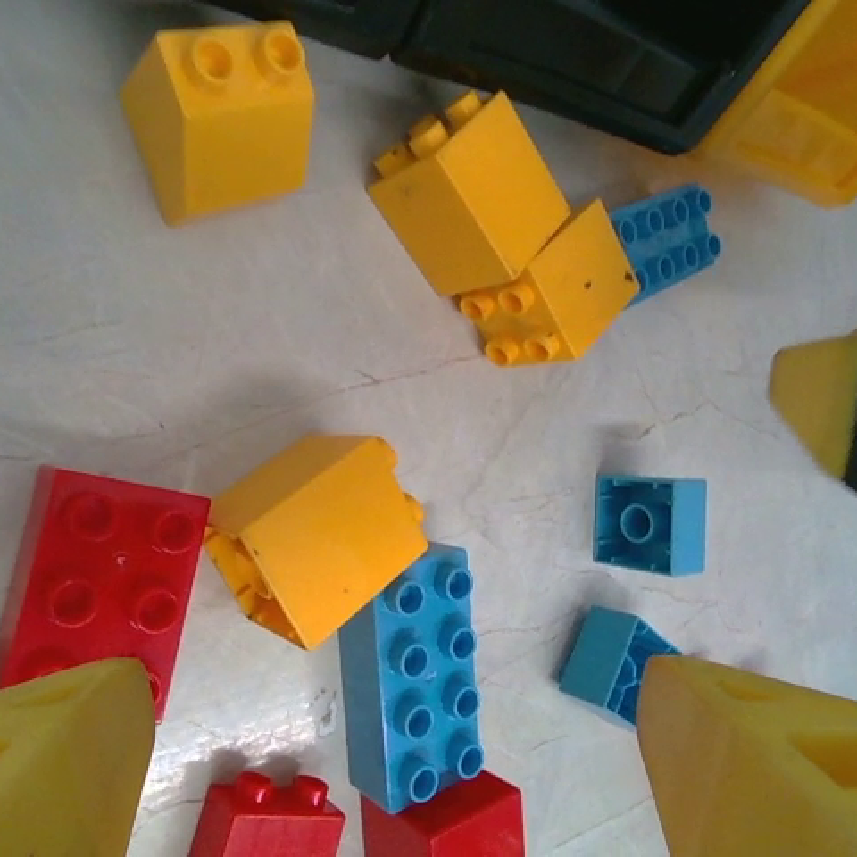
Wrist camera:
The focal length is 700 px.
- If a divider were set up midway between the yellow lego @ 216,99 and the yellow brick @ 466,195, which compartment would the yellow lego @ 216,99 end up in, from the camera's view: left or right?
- left
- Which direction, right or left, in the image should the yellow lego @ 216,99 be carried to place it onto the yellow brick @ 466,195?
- right
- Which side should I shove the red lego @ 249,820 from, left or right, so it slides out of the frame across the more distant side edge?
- left
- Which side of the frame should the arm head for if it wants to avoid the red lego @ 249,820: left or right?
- right
